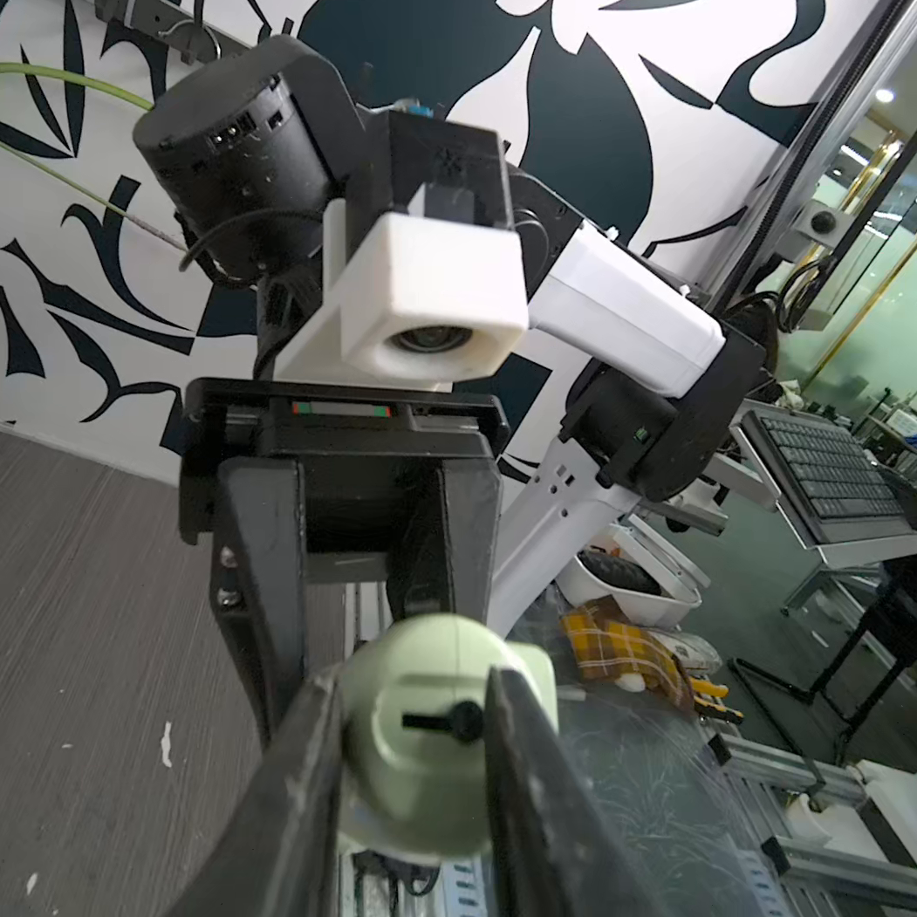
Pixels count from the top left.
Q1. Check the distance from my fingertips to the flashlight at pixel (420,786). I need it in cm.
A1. Something like 1.1 cm.

